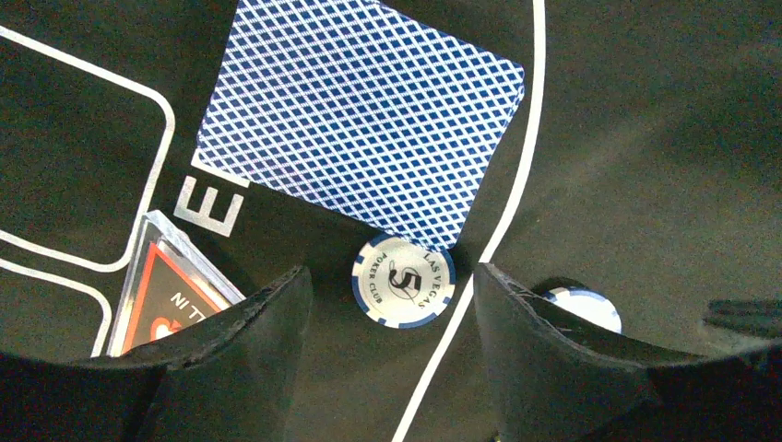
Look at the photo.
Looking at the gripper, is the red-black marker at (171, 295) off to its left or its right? Left
